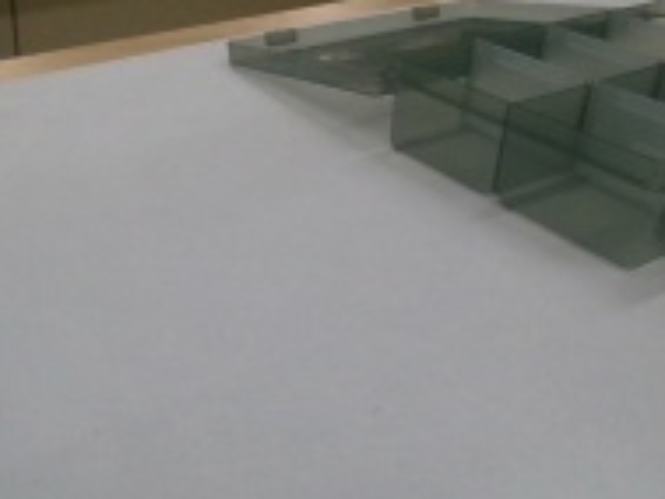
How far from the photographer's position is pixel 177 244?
0.923ft

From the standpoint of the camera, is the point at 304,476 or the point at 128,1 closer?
the point at 304,476

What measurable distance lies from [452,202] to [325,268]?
0.073m

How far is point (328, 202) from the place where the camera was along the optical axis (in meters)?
0.313

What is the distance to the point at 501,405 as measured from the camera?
217 mm

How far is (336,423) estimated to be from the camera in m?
0.207

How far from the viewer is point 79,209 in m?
0.300

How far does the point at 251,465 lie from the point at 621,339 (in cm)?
12.6

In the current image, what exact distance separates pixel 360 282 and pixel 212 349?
0.061 m

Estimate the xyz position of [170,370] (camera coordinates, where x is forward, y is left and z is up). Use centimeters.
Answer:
(22.0, 4.8, -3.6)

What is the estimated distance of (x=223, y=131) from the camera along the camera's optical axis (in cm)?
37.0

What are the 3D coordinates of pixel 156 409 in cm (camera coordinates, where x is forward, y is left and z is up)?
(20.6, 4.9, -4.4)

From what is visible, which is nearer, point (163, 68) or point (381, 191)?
point (381, 191)

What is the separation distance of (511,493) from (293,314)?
8.9 centimetres

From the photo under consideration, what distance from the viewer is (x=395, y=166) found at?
34.2cm

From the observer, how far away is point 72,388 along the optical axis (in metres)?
0.211

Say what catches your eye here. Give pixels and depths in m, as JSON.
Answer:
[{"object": "box", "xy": [631, 124], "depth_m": 0.313}]

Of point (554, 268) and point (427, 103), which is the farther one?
point (427, 103)
